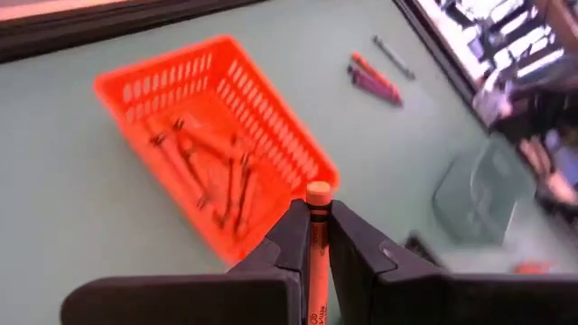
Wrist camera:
Let me know the depth of the spot at pixel x=365, y=130. [cm] Tell me briefly.
The spot at pixel x=365, y=130 appears at a camera distance of 37 cm.
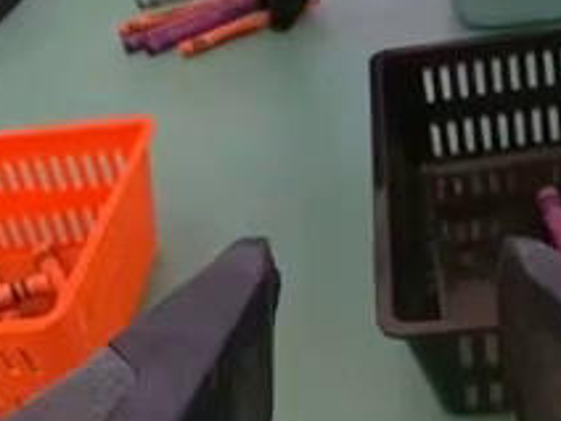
Let me know the depth of the spot at pixel x=472, y=19. [cm] Tell me briefly.
The spot at pixel x=472, y=19 appears at a camera distance of 44 cm.
